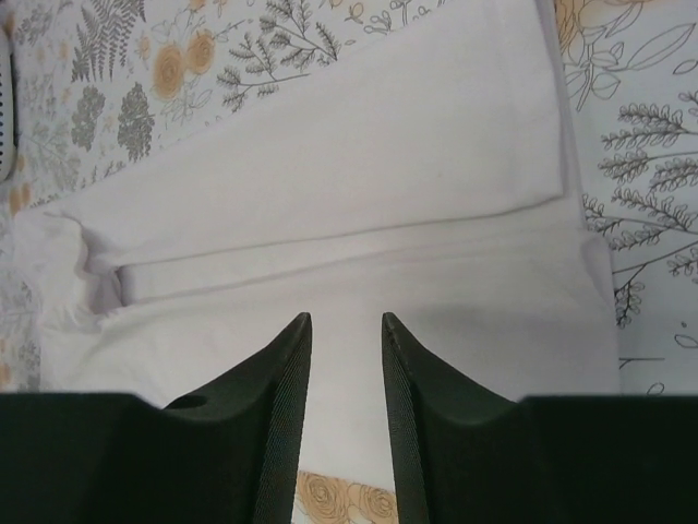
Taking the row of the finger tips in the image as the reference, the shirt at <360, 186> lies above it.
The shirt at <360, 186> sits 0.10 m from the gripper's fingertips.
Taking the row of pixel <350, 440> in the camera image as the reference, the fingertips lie above it.
